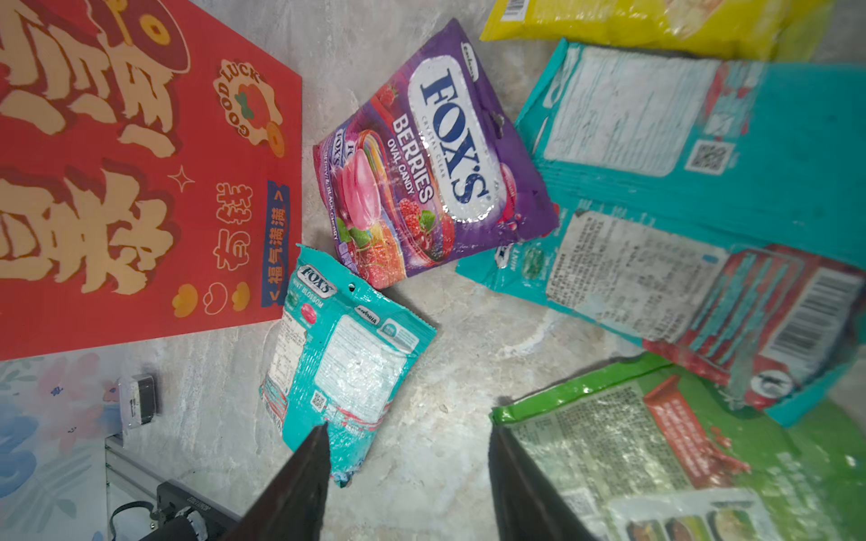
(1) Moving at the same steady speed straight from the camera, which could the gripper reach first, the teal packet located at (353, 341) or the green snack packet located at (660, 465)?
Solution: the green snack packet
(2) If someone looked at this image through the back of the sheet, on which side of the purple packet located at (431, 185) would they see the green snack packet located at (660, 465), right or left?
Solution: left
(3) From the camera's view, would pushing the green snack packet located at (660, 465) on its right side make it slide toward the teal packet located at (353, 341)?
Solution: yes
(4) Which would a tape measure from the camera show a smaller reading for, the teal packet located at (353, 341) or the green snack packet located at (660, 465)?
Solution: the green snack packet
